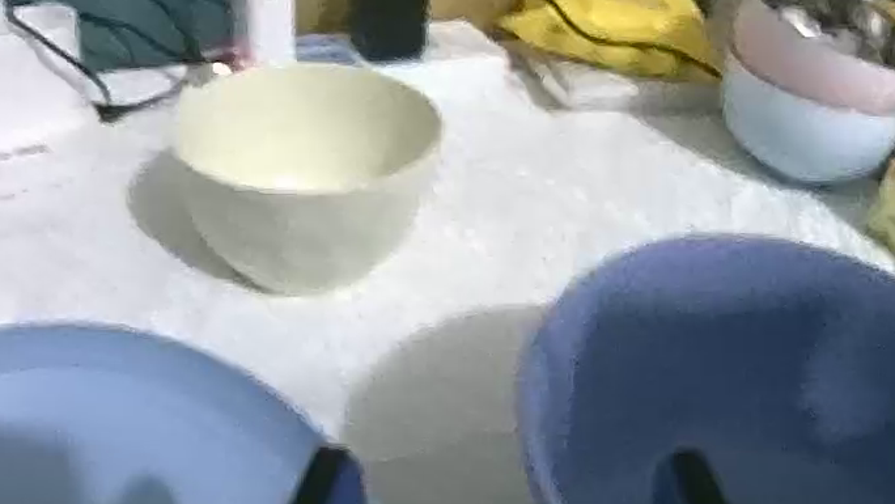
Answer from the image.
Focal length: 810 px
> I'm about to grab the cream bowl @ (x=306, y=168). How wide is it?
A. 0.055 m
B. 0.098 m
B. 0.098 m
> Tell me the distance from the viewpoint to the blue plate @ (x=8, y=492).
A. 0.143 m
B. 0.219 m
B. 0.219 m
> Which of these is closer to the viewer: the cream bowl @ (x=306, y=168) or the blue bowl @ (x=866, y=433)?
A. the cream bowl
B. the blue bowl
B. the blue bowl
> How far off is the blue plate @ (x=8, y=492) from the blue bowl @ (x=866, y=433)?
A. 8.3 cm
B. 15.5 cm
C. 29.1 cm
C. 29.1 cm
